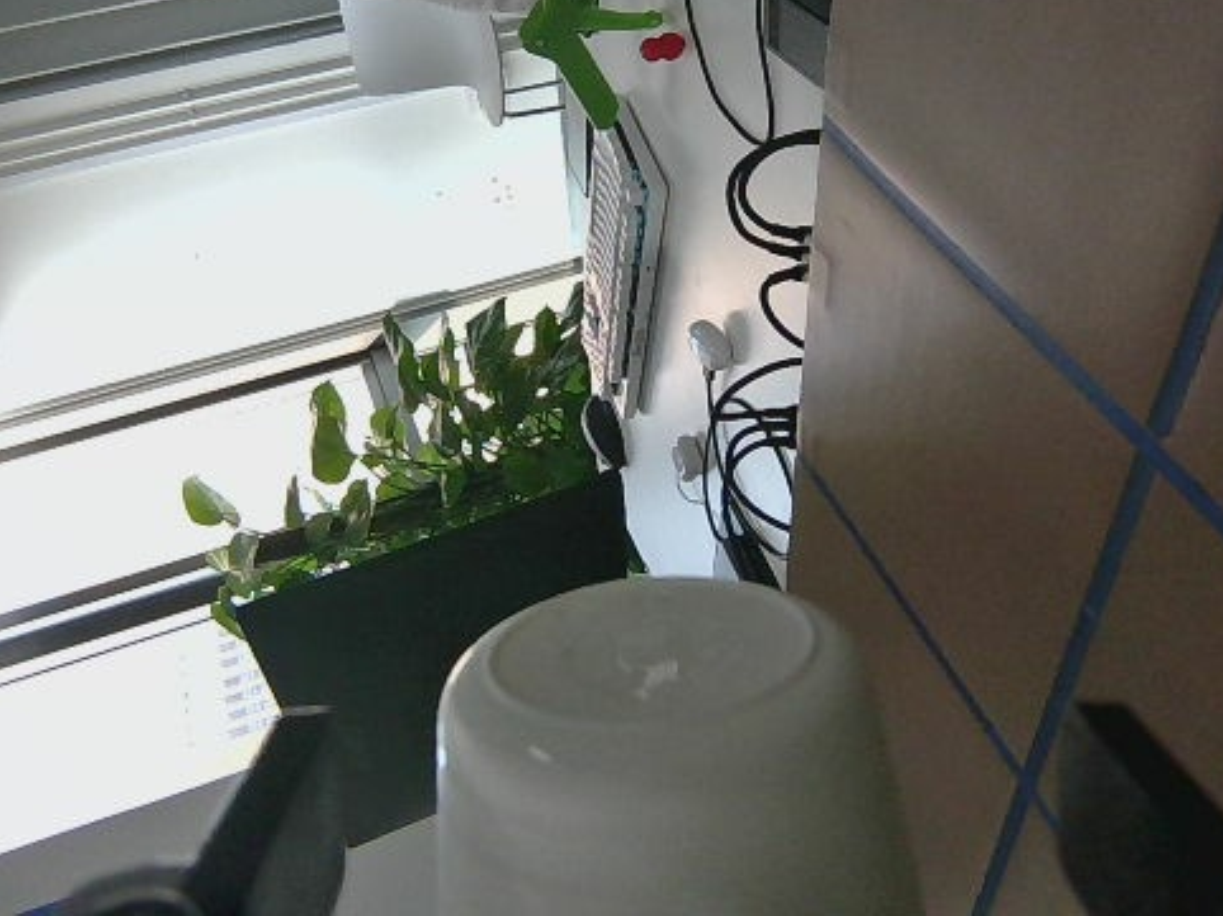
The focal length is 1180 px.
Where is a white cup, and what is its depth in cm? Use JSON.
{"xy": [660, 744], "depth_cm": 13.6}
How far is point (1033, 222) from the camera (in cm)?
44.4
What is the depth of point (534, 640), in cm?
15.8
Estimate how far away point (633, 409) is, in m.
1.407
